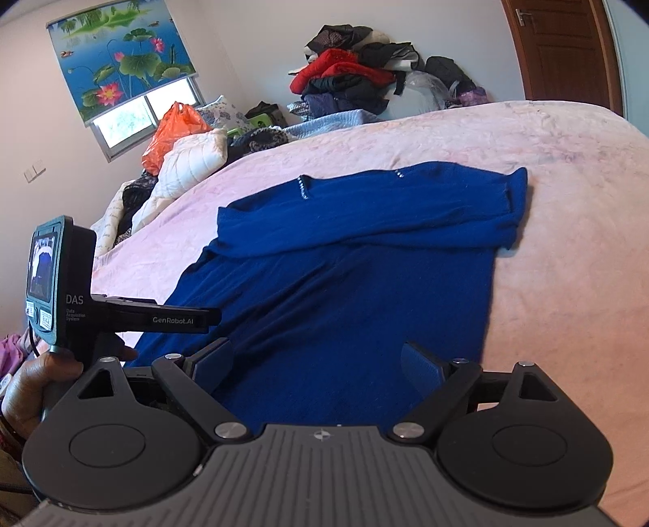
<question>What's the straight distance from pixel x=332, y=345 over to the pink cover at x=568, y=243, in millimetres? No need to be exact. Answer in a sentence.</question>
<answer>It comes to 249 mm.</answer>
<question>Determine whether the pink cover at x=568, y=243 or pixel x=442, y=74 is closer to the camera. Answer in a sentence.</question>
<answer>The pink cover at x=568, y=243 is closer.</answer>
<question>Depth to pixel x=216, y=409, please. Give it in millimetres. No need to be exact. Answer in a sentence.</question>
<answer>Its depth is about 64 mm.</answer>
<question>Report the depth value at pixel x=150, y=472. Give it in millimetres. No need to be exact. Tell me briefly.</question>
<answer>Estimated at 39 mm.</answer>
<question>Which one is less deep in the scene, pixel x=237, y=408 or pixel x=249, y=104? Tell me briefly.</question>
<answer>Should be pixel x=237, y=408.</answer>
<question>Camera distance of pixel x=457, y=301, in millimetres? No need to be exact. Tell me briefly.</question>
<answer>232 mm from the camera.</answer>
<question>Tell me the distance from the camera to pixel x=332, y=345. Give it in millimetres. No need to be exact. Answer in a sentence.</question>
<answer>That's 243 mm.</answer>
